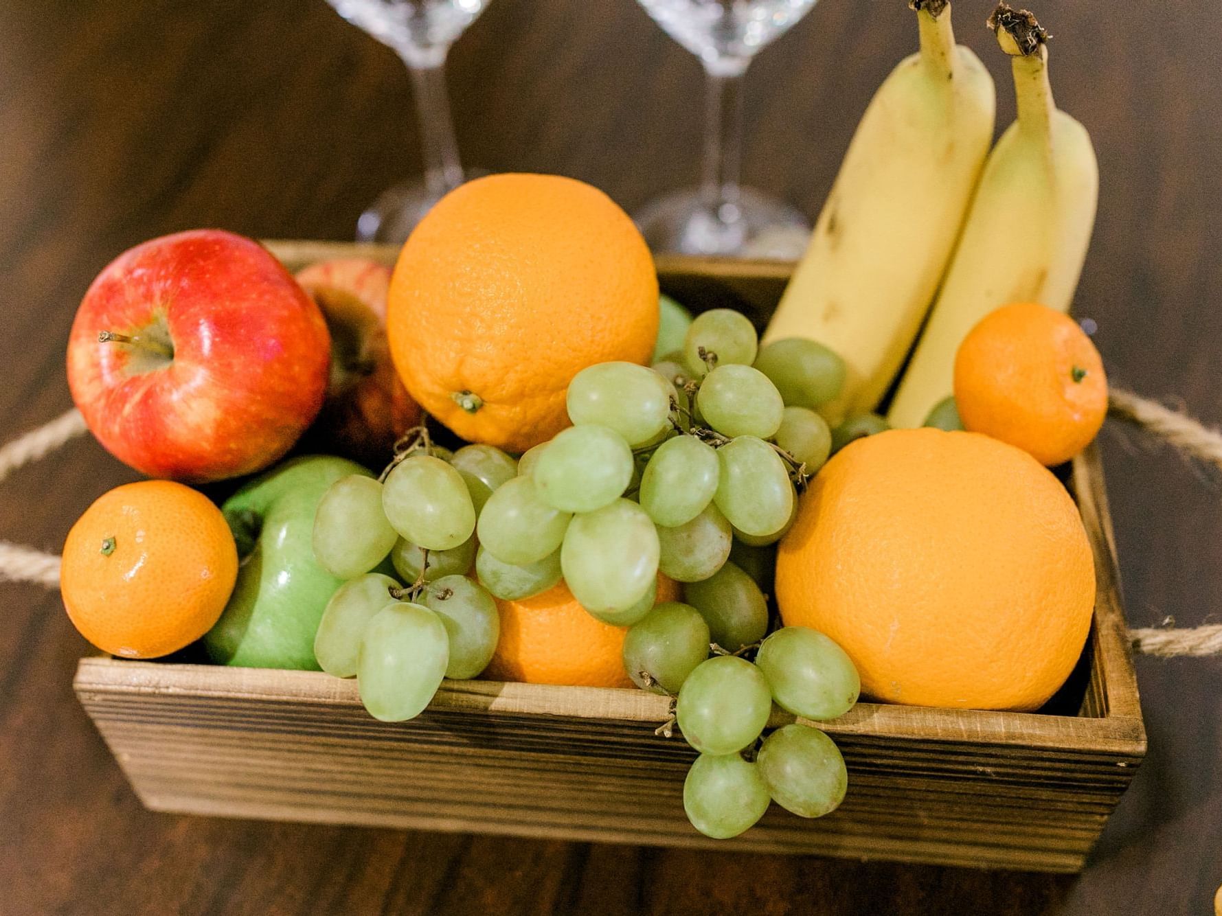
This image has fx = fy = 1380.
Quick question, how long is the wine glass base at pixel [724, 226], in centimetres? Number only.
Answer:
7.6
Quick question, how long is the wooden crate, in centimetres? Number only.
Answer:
28.3
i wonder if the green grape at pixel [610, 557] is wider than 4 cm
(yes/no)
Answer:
No.
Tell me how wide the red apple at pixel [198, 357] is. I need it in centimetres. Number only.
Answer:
7.7
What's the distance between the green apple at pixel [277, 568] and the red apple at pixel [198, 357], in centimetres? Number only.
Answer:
6.5
